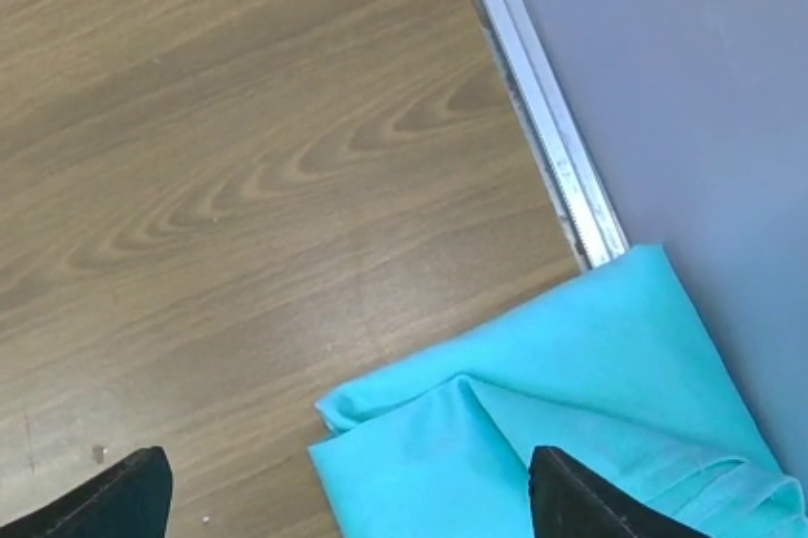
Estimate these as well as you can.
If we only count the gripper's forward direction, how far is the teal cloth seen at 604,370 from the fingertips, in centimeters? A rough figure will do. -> 13
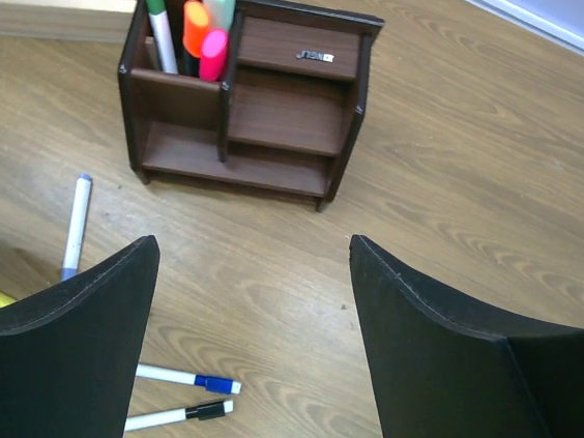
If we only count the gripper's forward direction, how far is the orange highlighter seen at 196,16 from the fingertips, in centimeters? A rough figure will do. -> 20
